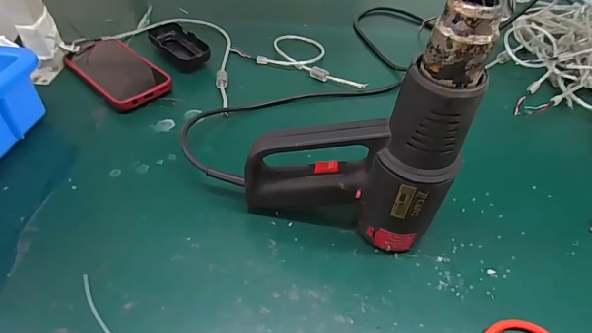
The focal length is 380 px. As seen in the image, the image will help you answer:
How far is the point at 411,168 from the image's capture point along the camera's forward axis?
0.935 ft

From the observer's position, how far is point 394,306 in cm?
32.8

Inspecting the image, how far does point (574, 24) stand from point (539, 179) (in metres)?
0.325

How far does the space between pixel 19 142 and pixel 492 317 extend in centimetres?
52.3

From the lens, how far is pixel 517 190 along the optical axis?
425 millimetres

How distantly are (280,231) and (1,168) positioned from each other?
12.12 inches

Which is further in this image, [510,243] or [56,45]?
[56,45]

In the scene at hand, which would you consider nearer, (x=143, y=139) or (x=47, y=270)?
(x=47, y=270)

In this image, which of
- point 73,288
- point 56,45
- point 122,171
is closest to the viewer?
point 73,288

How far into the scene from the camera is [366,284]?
0.340 m

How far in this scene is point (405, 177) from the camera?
0.290 metres

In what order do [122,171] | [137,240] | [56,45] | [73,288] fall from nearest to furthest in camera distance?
1. [73,288]
2. [137,240]
3. [122,171]
4. [56,45]

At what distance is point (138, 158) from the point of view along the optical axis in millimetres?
431

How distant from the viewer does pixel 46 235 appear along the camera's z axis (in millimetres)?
359

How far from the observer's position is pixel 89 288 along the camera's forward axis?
323 millimetres

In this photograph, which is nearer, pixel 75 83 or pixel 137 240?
pixel 137 240

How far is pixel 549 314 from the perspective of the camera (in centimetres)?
32.6

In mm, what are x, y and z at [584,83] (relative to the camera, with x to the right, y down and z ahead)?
(399, -116, 521)

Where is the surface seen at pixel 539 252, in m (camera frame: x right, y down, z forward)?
(0.240, 0.085, 0.370)

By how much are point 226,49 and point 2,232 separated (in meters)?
0.376

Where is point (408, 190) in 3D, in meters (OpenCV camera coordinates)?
(0.089, 0.019, 0.298)

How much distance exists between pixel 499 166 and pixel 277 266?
0.294m

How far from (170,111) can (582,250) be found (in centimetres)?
48.7
